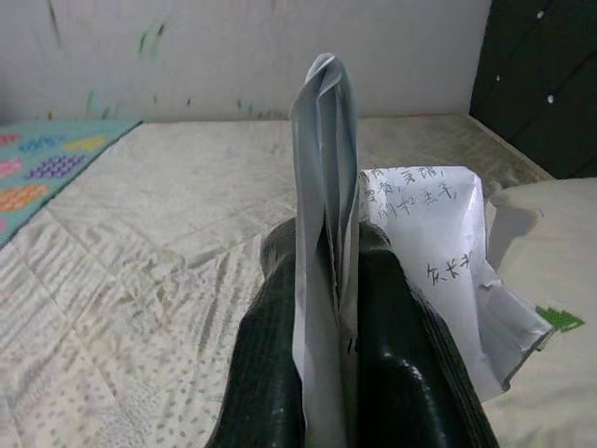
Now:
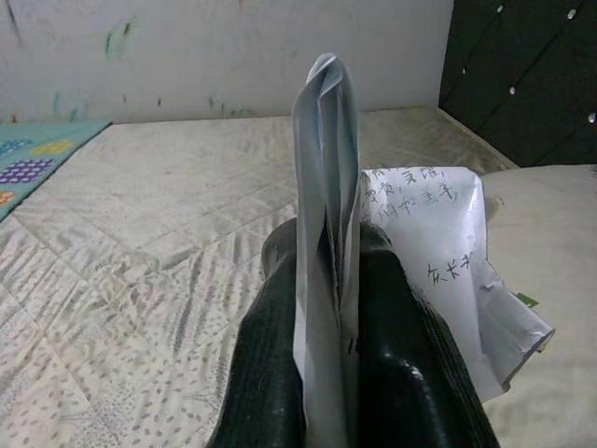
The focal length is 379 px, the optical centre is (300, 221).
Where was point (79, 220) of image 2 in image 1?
[109, 216]
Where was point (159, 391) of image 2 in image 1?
[183, 391]
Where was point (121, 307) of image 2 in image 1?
[148, 304]
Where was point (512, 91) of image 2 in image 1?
[550, 99]
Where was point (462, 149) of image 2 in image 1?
[493, 159]
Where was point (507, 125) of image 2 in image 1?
[543, 135]
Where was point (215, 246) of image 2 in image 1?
[241, 248]
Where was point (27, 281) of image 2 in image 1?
[58, 273]
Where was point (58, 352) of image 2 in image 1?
[85, 345]
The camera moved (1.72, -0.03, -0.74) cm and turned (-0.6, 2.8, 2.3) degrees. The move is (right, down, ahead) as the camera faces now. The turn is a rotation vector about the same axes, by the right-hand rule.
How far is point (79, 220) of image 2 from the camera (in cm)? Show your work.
Match in image 1: (109, 216)
Lens distortion: small
Without the rotation = (109, 216) rotated by (0.6, -2.8, -2.3) degrees = (85, 220)
Shift in x = 85 − 79 = 6 px, too small to triangulate
Depth ≈ 83.6 cm
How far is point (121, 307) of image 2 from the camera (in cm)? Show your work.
Match in image 1: (148, 304)
Lens distortion: small
Without the rotation = (148, 304) rotated by (0.6, -2.8, -2.3) degrees = (130, 308)
Shift in x = 130 − 121 = 9 px, too small to triangulate
Depth ≈ 60.8 cm
